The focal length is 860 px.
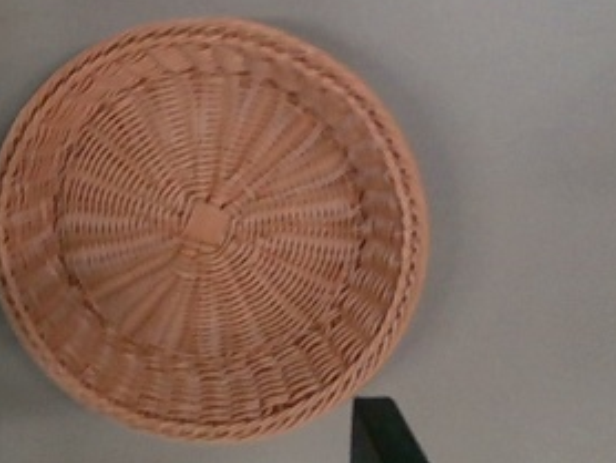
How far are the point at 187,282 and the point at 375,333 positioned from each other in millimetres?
137

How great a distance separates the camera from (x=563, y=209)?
63.3cm

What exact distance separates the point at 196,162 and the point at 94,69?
0.100 meters

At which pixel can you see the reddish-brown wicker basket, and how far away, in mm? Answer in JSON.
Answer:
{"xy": [207, 227], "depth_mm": 609}

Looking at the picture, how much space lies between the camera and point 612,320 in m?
0.660

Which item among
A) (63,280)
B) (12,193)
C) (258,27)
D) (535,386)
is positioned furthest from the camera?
(535,386)

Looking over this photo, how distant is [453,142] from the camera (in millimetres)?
614

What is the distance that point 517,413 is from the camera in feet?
2.232

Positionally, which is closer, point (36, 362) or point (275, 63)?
point (275, 63)

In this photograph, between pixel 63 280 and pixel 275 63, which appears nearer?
pixel 275 63

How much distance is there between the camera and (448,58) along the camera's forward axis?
0.595 meters

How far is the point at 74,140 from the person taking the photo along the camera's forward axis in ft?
1.909

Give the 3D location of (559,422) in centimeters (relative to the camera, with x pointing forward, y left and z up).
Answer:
(68.3, -18.4, -13.9)

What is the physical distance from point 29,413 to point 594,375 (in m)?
0.426

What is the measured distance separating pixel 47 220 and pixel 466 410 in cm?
34.1

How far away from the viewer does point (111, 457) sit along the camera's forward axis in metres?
0.680

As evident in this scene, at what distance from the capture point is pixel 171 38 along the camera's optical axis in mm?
529

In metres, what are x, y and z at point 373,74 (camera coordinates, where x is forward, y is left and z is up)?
(0.596, -0.045, 0.110)
